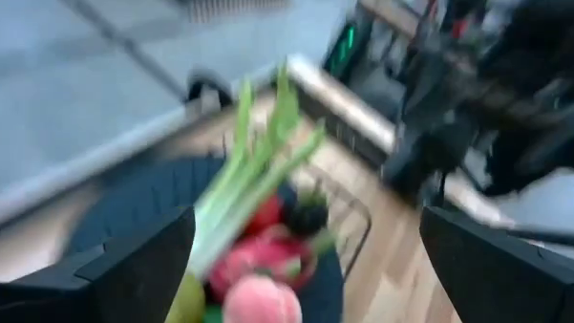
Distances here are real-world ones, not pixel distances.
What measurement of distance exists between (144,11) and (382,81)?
6.310 ft

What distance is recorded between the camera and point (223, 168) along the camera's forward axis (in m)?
0.526

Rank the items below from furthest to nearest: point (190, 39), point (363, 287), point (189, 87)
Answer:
point (190, 39) > point (189, 87) > point (363, 287)

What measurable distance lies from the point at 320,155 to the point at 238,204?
0.944 feet

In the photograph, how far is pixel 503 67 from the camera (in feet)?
0.919

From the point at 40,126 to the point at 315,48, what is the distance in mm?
2203

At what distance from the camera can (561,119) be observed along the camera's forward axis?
258 millimetres

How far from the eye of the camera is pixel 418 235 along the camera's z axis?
597 mm

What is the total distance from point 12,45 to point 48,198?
1.830 meters

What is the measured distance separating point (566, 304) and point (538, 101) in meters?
0.277

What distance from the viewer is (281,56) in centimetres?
256.1

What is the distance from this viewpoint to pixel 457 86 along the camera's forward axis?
0.303m

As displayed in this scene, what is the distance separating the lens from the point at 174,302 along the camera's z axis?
262mm

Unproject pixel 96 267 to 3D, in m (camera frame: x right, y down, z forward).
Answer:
(-0.038, 0.021, 0.061)

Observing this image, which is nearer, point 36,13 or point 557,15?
point 557,15

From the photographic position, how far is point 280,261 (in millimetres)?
362

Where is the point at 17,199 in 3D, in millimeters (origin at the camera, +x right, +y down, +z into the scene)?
(-328, 46, 371)

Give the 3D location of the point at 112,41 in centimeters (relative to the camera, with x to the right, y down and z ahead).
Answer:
(-110.4, -75.7, 194.6)

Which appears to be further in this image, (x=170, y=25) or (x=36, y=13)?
(x=170, y=25)

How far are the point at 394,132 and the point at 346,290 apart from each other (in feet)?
1.475

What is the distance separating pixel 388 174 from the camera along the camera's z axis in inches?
25.49

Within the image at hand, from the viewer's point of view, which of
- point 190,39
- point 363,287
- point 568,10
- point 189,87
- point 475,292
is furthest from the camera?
point 190,39

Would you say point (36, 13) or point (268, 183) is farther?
point (36, 13)
